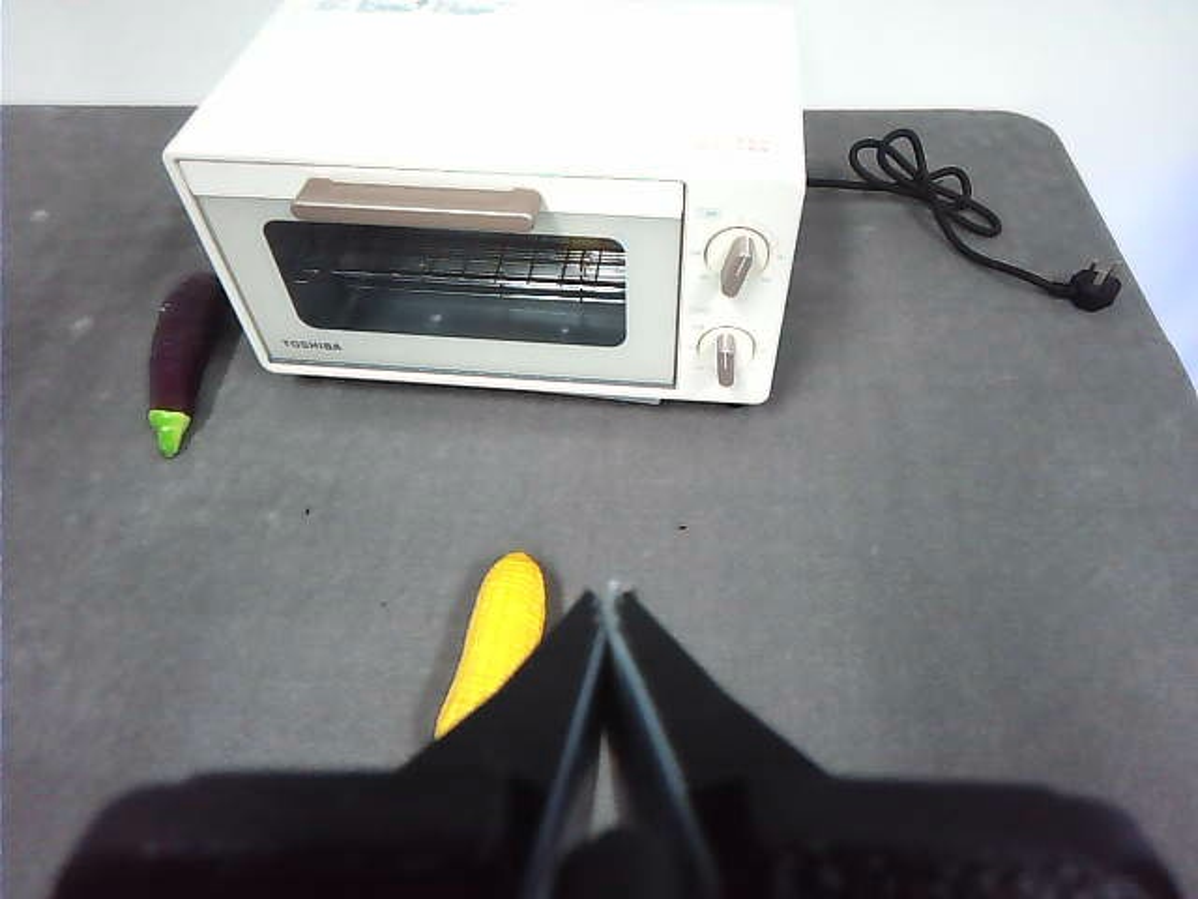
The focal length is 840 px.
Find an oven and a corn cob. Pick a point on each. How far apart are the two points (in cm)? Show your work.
Oven: pixel (506, 208), depth ≈ 45.4 cm
Corn cob: pixel (493, 639), depth ≈ 45.2 cm
Offset in the image plane ≈ 23.1 cm
Depth offset = 45.4 − 45.2 = 0.2 cm
Distance = √(offset in the image plane² + depth offset²) = √(23.1² + 0.2²) = 23.1 cm
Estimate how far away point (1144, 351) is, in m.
0.653
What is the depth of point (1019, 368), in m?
0.643
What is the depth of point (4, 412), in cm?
61.4
